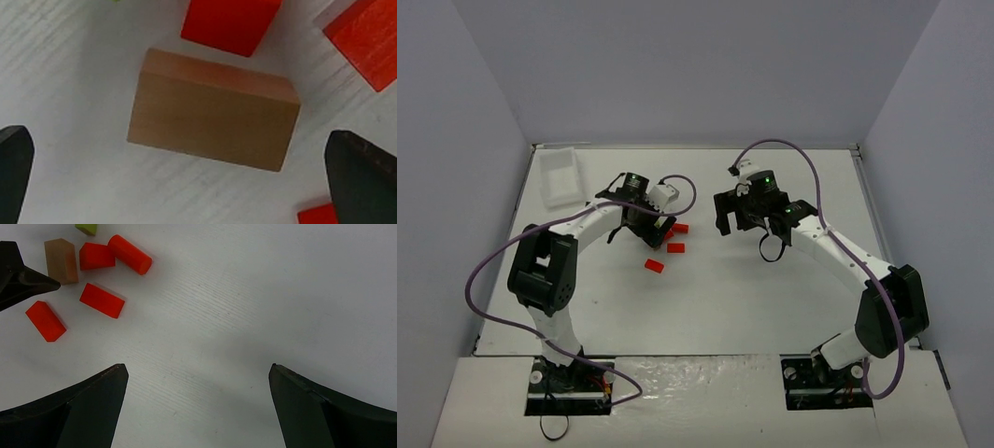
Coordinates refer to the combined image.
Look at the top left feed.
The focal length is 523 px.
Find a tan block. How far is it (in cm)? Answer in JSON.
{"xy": [213, 109], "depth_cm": 15.6}
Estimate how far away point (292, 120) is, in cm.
15.8
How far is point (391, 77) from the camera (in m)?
0.165
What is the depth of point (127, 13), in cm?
17.1
